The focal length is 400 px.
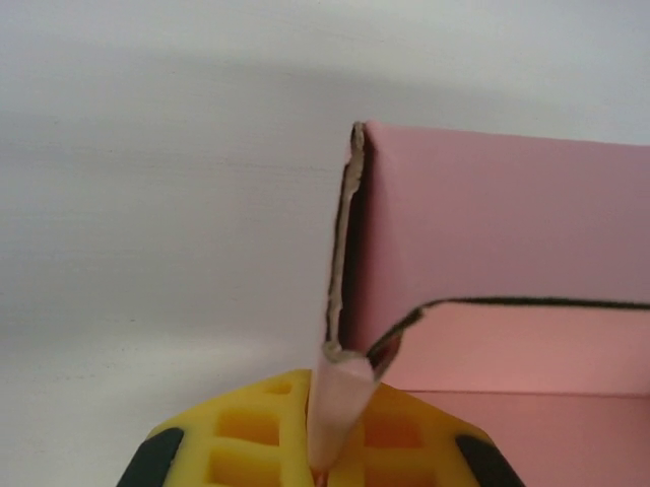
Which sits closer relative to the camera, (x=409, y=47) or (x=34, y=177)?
(x=34, y=177)

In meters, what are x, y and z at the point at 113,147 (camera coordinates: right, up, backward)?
(-0.102, 0.047, -0.193)

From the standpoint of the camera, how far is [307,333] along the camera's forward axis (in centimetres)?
20.1

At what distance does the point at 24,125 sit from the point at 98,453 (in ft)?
0.489

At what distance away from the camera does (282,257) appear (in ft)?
0.681

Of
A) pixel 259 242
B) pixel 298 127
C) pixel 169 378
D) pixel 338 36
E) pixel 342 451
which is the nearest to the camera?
pixel 342 451

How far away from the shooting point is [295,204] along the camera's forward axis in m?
0.218

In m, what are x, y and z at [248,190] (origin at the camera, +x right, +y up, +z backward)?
(-0.039, 0.028, -0.211)

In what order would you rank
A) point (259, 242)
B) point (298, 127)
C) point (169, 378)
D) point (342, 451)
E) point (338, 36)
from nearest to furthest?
1. point (342, 451)
2. point (169, 378)
3. point (259, 242)
4. point (298, 127)
5. point (338, 36)

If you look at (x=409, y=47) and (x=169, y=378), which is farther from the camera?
(x=409, y=47)

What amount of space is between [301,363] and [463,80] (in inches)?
9.14

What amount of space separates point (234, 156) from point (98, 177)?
6.6cm

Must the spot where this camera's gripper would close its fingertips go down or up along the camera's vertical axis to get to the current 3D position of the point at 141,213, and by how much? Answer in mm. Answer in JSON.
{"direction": "up", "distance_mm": 49}

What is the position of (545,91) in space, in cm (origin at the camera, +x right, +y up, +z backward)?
(18.2, 12.3, -32.0)

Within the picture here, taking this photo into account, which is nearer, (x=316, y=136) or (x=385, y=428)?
(x=385, y=428)

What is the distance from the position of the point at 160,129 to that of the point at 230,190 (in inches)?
1.84

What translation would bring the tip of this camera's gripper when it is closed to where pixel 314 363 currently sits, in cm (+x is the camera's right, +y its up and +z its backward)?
(-0.6, -2.5, -10.4)

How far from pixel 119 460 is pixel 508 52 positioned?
371 mm

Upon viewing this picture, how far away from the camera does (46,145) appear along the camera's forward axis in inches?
7.22

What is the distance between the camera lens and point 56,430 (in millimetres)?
156

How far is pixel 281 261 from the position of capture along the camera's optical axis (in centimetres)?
20.7

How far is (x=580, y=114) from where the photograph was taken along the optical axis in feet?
1.073

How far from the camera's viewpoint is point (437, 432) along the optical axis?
0.208ft

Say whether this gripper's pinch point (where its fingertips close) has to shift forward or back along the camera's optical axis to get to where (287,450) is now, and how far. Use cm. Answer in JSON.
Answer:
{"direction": "back", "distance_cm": 3.4}

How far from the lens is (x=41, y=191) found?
0.178m

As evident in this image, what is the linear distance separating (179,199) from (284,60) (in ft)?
0.364

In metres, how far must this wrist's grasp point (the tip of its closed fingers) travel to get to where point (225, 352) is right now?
0.105
